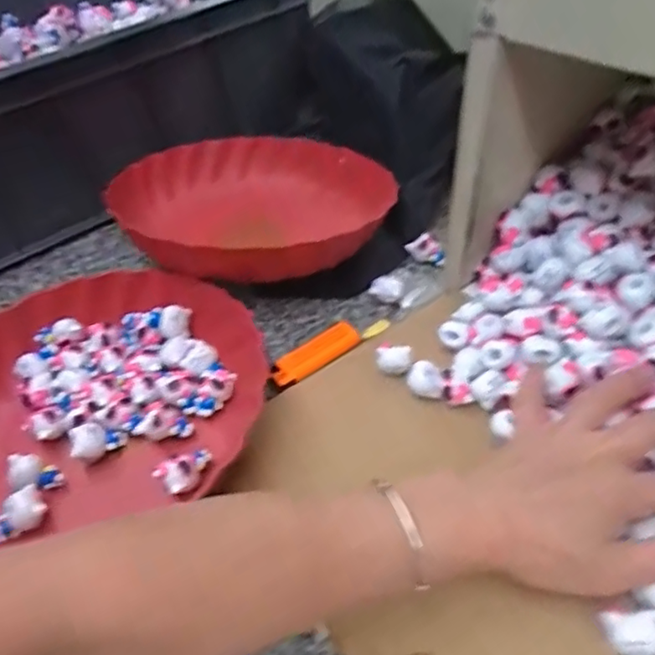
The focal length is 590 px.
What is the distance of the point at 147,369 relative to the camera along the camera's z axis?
450 millimetres

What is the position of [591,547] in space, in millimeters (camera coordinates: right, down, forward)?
(133, 111, 298)

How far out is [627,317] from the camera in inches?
15.81

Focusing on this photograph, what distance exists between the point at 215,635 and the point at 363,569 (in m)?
0.07

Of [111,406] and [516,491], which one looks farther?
[111,406]

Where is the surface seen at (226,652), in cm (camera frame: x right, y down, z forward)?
(-4.2, 13.5, 24.6)

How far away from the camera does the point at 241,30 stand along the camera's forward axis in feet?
1.92

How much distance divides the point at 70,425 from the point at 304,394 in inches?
6.62

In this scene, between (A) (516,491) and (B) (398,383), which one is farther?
(B) (398,383)

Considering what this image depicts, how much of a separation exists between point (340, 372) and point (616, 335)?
0.19 m

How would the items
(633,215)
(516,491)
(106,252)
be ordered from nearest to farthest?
(516,491) → (633,215) → (106,252)

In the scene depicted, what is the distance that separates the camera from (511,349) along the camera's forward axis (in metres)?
0.41

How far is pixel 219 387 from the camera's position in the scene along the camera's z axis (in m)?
0.43

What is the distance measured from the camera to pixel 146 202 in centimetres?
56.9

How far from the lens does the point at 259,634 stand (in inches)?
9.87

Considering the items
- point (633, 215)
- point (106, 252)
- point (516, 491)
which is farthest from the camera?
point (106, 252)

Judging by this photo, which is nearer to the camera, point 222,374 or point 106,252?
point 222,374

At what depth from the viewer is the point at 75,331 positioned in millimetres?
476

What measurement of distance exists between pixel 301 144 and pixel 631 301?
0.36 meters

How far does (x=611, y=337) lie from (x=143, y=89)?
470 millimetres

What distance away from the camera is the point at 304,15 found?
1.990ft

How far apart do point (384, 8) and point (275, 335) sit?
367 mm

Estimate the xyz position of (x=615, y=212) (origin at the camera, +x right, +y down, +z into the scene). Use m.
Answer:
(0.207, -0.083, 0.426)
